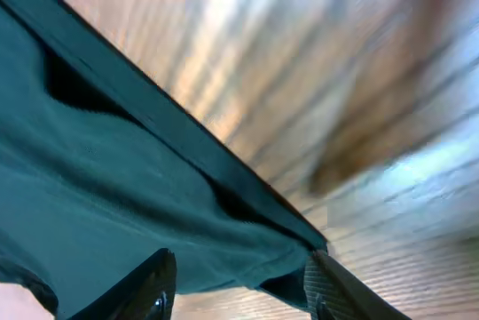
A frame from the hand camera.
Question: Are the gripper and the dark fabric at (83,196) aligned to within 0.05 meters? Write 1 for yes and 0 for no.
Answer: 0

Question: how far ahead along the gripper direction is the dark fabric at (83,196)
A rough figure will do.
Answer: 7 centimeters

